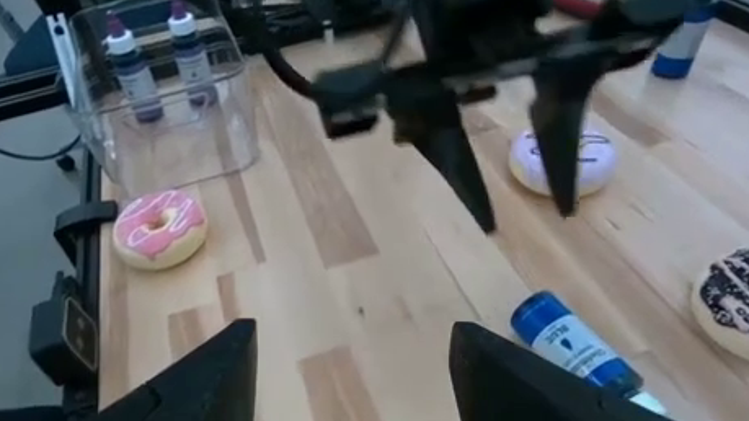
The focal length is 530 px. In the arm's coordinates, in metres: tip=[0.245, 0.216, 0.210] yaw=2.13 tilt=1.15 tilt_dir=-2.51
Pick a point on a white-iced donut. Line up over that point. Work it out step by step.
White-iced donut: pixel (596, 154)
Spot straight below the gripper: below the image
Error right in the image ≈ 0.199 m
Error up in the image ≈ 0.300 m
Image right, in the arm's axes = (cos(yaw), sin(yaw)) = (cos(2.13), sin(2.13)) = (-0.531, 0.848)
Image up, in the arm's axes = (-sin(yaw), cos(yaw)) = (-0.848, -0.531)
Move = error right × image right + error up × image up = 0.199 × (-0.531, 0.848) + 0.300 × (-0.848, -0.531) = (-0.360, 0.009) m
Goal = tip + move = (0.245, 0.216) + (-0.360, 0.009) = (-0.115, 0.225) m
Length of the move = √((-0.360)² + 0.009²) = 0.360 m
Lined up to begin with (within 0.02 m)? 0.360 ≥ 0.02, so no
